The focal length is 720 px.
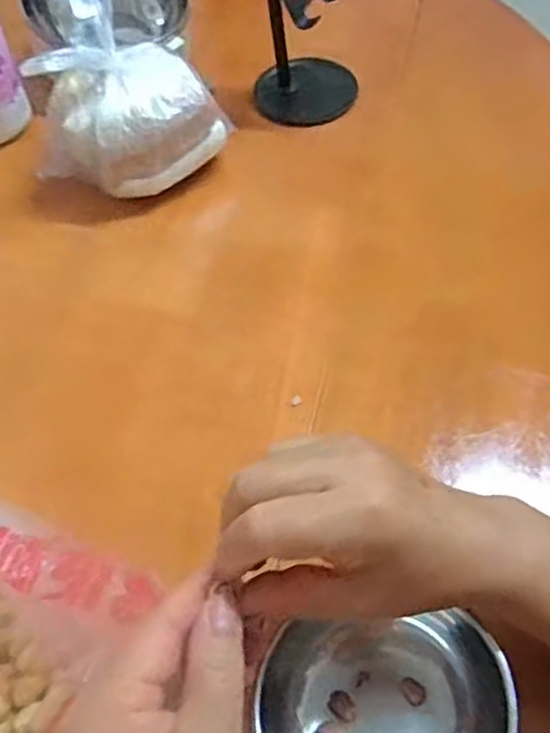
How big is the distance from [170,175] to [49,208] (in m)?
0.108

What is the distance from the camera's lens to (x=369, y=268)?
1.779 feet

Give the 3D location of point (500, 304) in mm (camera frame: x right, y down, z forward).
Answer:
(165, -46, 507)

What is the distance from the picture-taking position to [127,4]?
700 millimetres

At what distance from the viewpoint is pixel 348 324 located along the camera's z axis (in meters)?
0.517

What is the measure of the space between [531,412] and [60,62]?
415 millimetres

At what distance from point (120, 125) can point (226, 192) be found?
100 mm

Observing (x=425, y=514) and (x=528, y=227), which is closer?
(x=425, y=514)

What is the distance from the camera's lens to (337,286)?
1.763ft

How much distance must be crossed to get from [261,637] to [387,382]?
20.4cm

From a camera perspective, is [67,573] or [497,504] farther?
[67,573]

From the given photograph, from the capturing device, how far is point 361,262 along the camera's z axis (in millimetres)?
547

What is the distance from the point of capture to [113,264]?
56.8cm

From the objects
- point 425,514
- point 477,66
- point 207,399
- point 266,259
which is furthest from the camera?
point 477,66

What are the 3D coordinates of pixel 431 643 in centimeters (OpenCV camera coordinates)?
(7.9, 13.8, 35.7)

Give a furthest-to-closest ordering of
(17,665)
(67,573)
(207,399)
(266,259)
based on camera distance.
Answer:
1. (266,259)
2. (207,399)
3. (17,665)
4. (67,573)

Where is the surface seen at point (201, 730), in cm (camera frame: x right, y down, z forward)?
(-2.6, 13.2, 26.9)

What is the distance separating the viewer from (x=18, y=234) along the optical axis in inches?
23.64

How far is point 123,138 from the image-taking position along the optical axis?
0.558 m

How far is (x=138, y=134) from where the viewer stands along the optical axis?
56.0 cm

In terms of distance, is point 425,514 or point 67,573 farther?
point 67,573

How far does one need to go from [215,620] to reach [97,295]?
320mm

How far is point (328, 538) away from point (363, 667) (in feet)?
0.446
